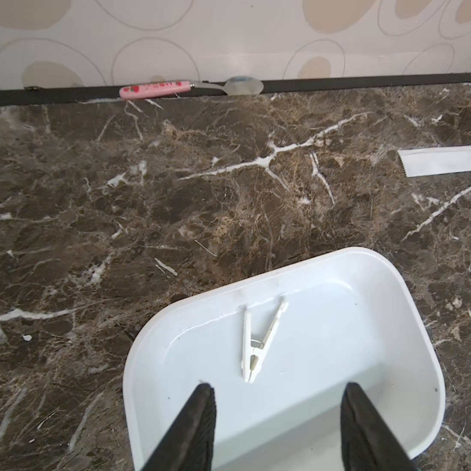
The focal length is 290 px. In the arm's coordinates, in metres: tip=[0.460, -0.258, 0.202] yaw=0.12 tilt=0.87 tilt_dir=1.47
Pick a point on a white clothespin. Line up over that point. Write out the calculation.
White clothespin: pixel (253, 356)
Going straight down, the gripper lands at: (225, 373)
Gap right in the picture: about 0.025 m
Gap up in the picture: about 0.013 m
Picture right, in the arm's axes = (cos(yaw), sin(yaw)) = (cos(0.12), sin(0.12)) = (0.993, 0.120)
Picture up, in the arm's axes = (-sin(yaw), cos(yaw)) = (-0.120, 0.993)
Move = gap right * picture right + gap up * picture up = 0.025 * (0.993, 0.120) + 0.013 * (-0.120, 0.993) = (0.023, 0.016) m
Goal = tip + move = (0.460, -0.258) + (0.023, 0.016) = (0.483, -0.242) m
Distance to move = sqrt(0.023^2 + 0.016^2) = 0.028 m
Lined up before the move (within 0.02 m)? 0.028 >= 0.02, so no
